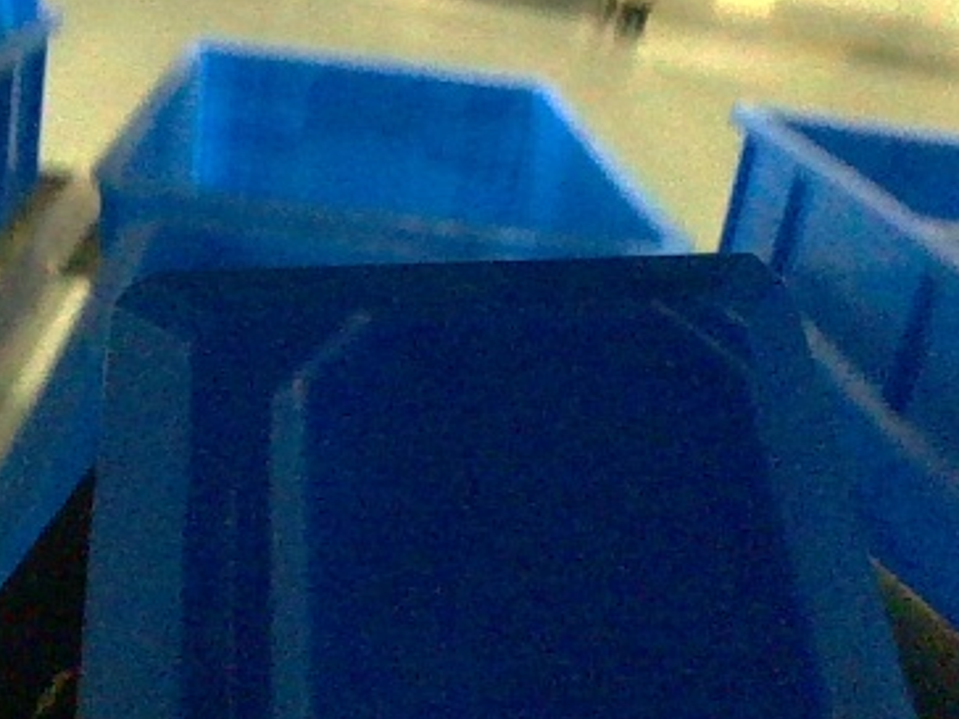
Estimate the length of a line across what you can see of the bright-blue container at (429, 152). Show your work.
Real size ≈ 32.2 cm
Opposite edges: (118, 142), (610, 159)
Size in pixels = √((610 - 118)² + (159 - 142)²) = 492 px
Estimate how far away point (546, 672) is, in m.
0.061
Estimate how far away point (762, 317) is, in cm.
6.6
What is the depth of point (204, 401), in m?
0.062
